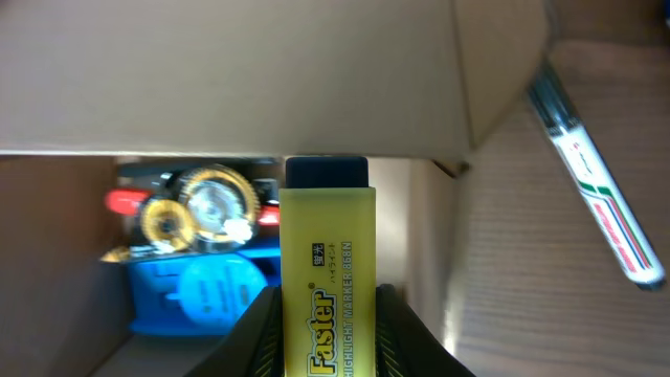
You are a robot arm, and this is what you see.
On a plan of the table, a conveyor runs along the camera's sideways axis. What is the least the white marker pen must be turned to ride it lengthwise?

58 deg

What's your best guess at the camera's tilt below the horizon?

77 deg

